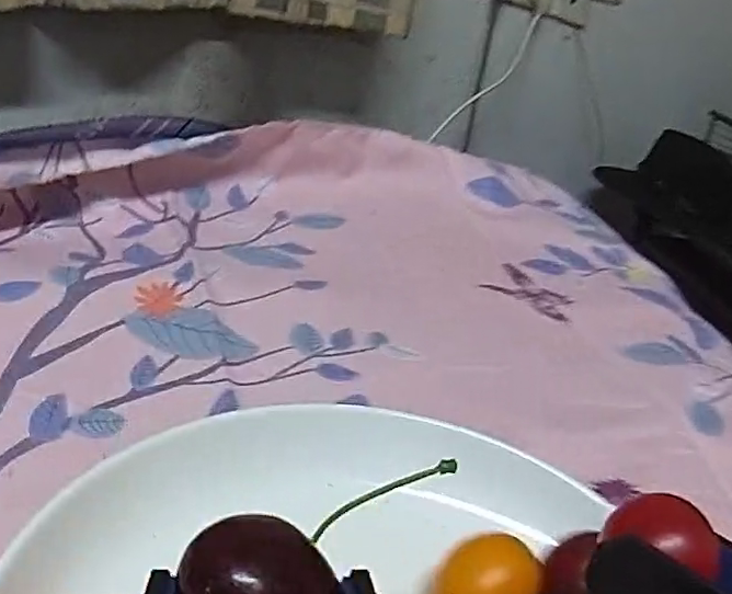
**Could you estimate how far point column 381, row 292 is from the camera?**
About 0.417 meters.

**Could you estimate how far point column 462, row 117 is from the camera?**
About 1.115 meters.

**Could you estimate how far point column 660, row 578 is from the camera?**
About 0.114 meters.

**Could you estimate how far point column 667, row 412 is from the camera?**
About 0.365 meters.

